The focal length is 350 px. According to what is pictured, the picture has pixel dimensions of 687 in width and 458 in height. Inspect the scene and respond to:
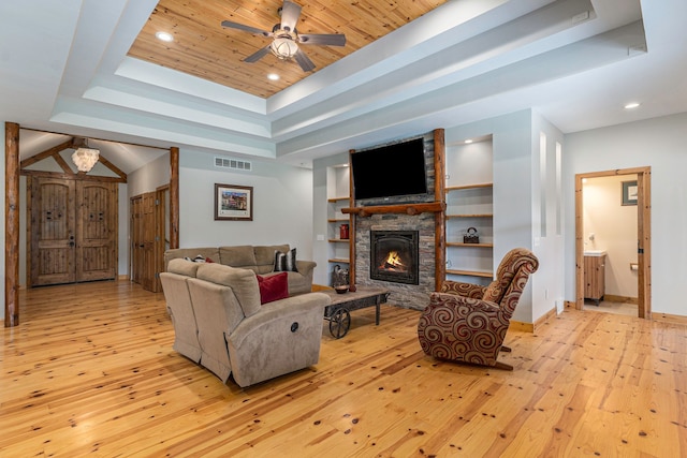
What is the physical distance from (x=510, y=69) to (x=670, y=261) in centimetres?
344

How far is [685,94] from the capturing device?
12.8ft

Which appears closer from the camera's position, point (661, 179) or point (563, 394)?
point (563, 394)

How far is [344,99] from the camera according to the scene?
499 cm

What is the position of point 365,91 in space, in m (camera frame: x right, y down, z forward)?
(0.30, -1.85, 4.69)

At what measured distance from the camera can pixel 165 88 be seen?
4699 mm

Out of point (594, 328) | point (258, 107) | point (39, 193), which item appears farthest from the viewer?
point (39, 193)

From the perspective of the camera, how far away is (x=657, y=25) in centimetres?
256

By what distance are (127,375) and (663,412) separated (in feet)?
13.6

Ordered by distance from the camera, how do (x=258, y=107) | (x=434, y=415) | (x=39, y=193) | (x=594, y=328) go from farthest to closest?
(x=39, y=193)
(x=258, y=107)
(x=594, y=328)
(x=434, y=415)

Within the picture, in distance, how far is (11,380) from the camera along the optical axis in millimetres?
2926

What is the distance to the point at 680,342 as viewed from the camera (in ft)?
12.5

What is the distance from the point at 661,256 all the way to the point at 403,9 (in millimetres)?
4657

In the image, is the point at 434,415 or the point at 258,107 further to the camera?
the point at 258,107

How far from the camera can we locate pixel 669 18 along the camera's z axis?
97.5 inches

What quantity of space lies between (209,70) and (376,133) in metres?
2.48

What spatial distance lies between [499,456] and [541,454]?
25 cm

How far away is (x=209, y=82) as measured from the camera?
5055 millimetres

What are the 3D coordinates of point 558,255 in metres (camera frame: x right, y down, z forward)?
(3.24, 0.40, 5.24)

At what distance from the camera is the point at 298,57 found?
354cm

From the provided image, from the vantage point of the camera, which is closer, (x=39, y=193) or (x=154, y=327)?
(x=154, y=327)

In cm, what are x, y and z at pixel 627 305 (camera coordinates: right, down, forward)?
(463, 124, 569)

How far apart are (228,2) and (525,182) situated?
3794 mm
